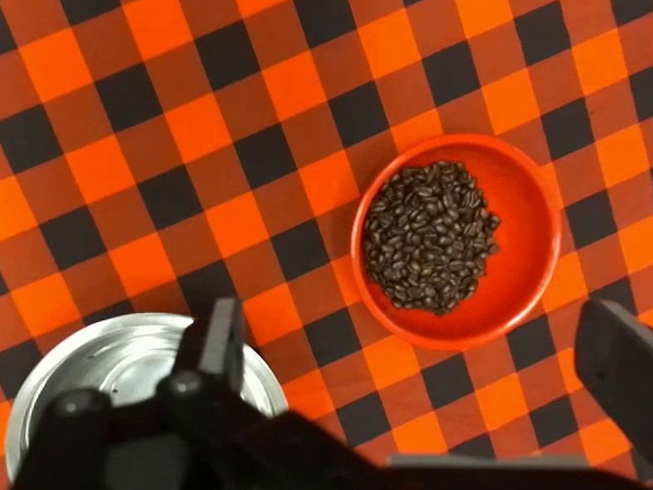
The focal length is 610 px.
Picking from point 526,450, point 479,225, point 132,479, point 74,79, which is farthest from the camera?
point 526,450

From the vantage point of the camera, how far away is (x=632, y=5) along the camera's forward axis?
49.9cm

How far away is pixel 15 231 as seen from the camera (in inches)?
17.66

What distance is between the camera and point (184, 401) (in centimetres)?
10.8

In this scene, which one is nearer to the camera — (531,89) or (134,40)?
(134,40)

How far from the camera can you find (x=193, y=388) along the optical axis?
4.37 inches

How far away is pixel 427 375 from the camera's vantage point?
0.525 m

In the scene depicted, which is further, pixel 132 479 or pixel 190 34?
pixel 190 34

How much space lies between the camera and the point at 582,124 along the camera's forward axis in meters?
0.510

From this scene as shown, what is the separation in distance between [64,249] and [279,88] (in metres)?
0.206

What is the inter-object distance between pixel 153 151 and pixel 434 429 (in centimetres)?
33.3

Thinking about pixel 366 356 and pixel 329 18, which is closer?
pixel 329 18

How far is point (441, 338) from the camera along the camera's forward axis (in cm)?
46.8

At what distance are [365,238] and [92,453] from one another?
15.23 inches

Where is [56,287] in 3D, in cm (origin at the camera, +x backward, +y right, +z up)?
(-46.0, -20.9, -3.3)

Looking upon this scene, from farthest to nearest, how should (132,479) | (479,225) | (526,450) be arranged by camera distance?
(526,450) > (479,225) > (132,479)

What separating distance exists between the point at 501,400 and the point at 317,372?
6.58 inches

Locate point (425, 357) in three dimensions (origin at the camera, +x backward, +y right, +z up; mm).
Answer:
(-522, 84, -96)

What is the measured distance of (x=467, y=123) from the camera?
19.40 inches

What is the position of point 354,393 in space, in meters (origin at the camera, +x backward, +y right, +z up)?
(-0.516, 0.023, -0.126)

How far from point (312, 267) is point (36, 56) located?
25.8 centimetres

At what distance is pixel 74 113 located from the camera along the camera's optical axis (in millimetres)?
441

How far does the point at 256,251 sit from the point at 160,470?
1.228 ft
